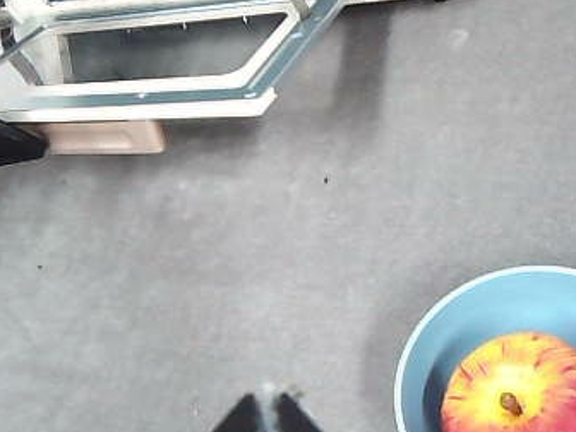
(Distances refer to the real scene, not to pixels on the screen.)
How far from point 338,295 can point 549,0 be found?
23.3 centimetres

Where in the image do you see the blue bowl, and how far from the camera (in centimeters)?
(426, 422), 35.6 centimeters

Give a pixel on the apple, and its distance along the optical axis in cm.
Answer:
(532, 417), 31.3 cm

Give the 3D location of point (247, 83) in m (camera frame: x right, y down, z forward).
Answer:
(-0.023, -0.076, 0.449)

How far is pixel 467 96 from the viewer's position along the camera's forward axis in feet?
1.607

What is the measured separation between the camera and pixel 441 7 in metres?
0.535

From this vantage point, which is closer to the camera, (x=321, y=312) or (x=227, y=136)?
(x=321, y=312)

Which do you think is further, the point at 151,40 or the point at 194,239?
the point at 151,40

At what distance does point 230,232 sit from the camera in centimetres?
50.2

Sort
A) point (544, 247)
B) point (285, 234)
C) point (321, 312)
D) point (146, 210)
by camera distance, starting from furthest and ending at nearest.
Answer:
point (146, 210)
point (285, 234)
point (321, 312)
point (544, 247)

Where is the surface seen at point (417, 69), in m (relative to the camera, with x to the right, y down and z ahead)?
(0.084, -0.095, 0.514)

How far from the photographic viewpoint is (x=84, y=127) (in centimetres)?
50.9

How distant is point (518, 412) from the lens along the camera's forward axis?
1.050 ft

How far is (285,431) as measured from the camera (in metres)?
0.110

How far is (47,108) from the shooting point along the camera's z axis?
0.505 meters

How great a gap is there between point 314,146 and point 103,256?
16.3 centimetres

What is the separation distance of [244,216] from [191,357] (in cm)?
9.9

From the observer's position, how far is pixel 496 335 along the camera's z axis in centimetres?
37.8

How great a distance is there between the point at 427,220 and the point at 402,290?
4.7cm
